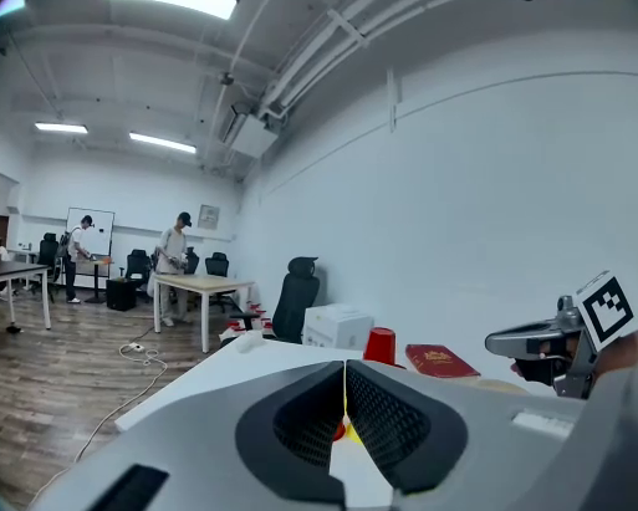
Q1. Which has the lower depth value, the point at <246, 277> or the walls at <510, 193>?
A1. The walls at <510, 193>.

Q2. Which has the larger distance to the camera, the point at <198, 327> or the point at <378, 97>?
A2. The point at <198, 327>.

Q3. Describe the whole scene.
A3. A gripper with dark jaws is held over a white table in a large room with white walls and a wood-look floor. A cup, a book and a white box are near the wall, and another hand-held gripper with a patterned marker is on the right. In the background, two people in caps stand by tables, with office chairs and a whiteboard around them.

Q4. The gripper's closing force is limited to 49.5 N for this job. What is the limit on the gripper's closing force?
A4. 49.5 N

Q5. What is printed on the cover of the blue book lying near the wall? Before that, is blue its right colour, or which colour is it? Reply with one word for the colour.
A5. Red

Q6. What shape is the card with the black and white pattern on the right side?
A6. Flat and square

